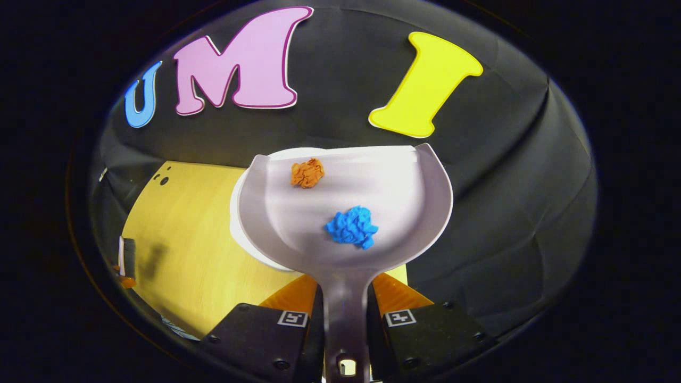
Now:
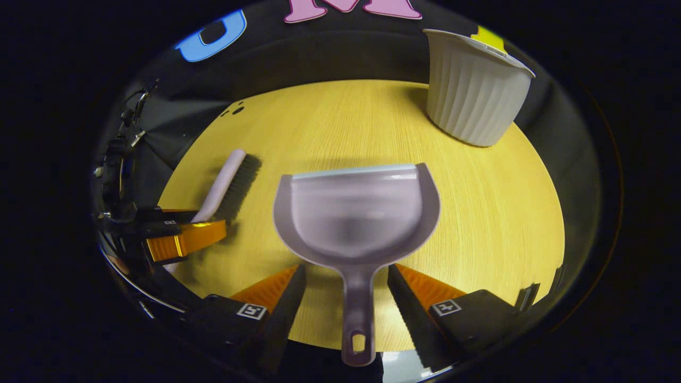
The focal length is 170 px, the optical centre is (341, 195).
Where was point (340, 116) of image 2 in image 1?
hidden
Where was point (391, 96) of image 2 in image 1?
hidden
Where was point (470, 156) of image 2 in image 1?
hidden
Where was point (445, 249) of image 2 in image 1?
hidden
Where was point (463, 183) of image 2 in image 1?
hidden
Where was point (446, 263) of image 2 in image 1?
hidden
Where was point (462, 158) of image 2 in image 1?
hidden
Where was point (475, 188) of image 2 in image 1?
hidden
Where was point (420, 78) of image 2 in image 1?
hidden
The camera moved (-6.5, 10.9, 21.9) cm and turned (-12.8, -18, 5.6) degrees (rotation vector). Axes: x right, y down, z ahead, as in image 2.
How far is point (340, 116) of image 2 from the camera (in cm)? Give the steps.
Same point in image 1: hidden, so can't triangulate
Depth ≈ 28.5 cm
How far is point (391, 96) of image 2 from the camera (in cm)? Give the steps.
Same point in image 1: hidden, so can't triangulate
Depth ≈ 30.3 cm
